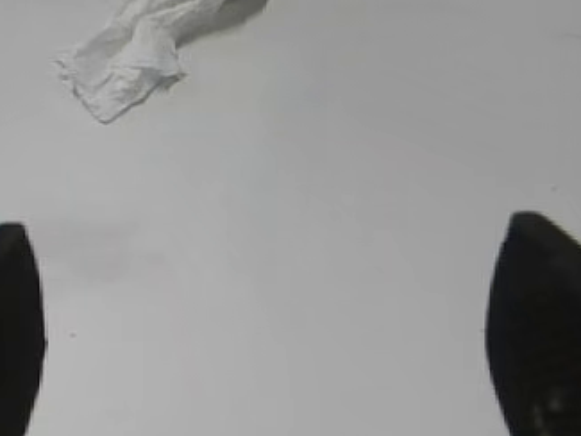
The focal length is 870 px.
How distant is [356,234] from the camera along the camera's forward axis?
0.38 metres

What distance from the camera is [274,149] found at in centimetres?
39.9

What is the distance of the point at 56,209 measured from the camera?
1.213 feet

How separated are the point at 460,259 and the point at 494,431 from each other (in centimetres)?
7.2

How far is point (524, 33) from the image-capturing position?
45.9 centimetres

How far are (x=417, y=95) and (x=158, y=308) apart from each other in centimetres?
16.6

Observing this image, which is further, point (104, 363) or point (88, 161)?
point (88, 161)

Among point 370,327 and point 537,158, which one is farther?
point 537,158

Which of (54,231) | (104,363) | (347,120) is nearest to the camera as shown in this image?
(104,363)

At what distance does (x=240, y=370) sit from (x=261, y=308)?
0.03 m

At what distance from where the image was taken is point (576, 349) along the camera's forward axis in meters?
0.10

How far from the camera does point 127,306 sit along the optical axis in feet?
1.15

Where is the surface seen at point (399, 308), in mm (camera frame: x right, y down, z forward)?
(44, 36, 364)

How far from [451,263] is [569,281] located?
0.917 ft

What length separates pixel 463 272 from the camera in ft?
1.24

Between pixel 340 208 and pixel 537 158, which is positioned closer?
pixel 340 208

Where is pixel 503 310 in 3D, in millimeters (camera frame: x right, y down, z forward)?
(28, 12, 119)

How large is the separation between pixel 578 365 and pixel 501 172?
31.9 centimetres

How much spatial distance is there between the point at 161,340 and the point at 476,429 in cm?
12.3

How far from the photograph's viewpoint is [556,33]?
46.2 cm

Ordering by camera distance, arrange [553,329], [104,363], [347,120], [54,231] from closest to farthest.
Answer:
[553,329] < [104,363] < [54,231] < [347,120]

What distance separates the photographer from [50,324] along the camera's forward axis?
0.34 m

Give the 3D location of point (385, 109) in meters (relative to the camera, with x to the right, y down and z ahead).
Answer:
(0.046, -0.052, 0.419)
